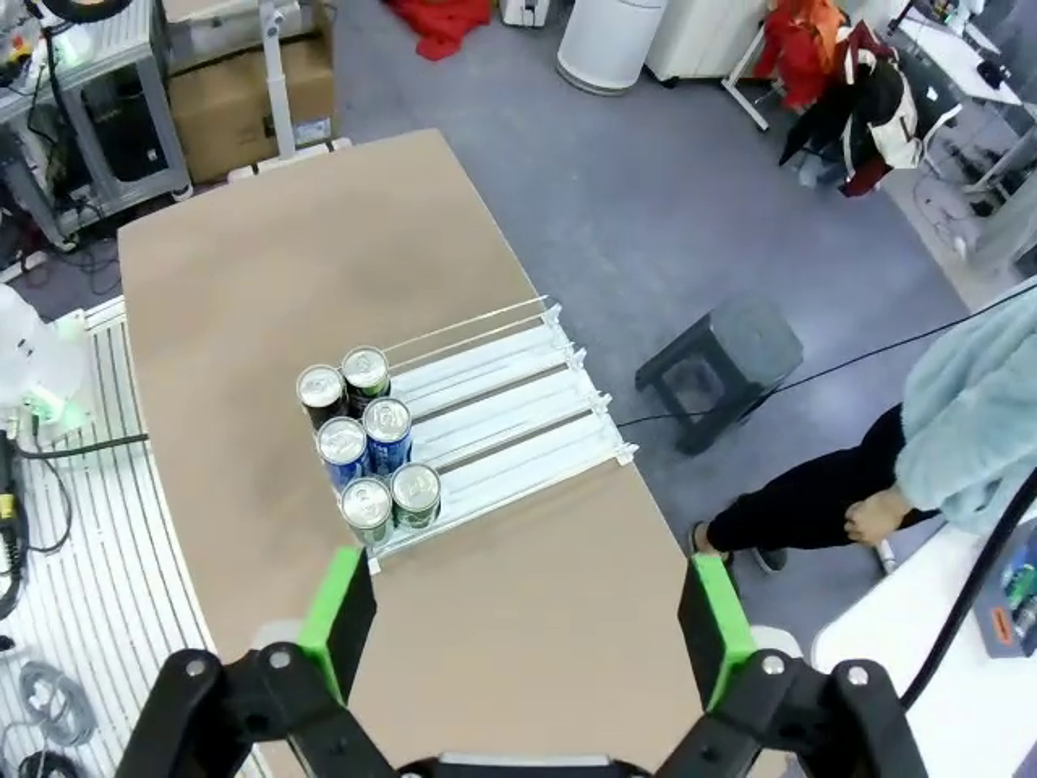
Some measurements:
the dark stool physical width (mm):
297
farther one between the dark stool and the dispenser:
dark stool
